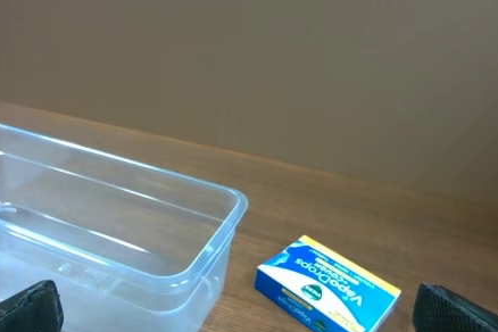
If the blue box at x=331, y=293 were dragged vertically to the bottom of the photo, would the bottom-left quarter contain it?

No

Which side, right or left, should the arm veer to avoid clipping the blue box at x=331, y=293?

Left

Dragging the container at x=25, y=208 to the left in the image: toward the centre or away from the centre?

Away from the centre

